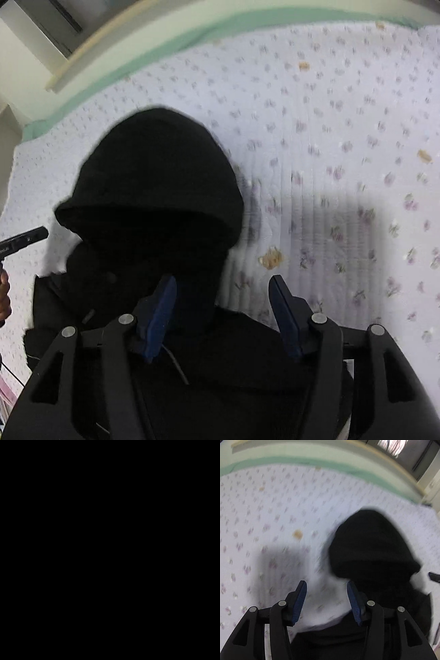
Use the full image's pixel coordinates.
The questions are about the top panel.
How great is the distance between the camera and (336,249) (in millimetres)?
159

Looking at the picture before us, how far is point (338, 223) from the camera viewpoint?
166 mm

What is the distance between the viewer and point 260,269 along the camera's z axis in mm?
180

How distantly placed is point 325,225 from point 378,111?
0.175 m

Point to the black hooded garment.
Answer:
[155, 175]

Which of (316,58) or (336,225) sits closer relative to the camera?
(336,225)

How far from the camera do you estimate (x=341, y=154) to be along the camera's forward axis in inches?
7.20

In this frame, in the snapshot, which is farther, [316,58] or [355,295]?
[316,58]

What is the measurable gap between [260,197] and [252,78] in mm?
204

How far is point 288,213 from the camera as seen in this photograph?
187 mm

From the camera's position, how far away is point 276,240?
0.601 feet

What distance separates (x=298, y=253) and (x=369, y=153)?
0.134 m

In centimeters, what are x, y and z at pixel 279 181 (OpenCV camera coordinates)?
(5.9, -3.9, 20.0)

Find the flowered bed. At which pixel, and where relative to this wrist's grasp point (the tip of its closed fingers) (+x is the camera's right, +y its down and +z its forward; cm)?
(358, 135), offset (15.0, -13.6, 5.2)

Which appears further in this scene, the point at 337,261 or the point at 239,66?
the point at 239,66

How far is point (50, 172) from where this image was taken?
399 mm

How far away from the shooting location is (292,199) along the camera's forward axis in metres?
0.190

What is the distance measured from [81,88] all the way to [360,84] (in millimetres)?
741

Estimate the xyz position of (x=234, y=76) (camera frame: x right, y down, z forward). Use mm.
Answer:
(21, -231, 277)
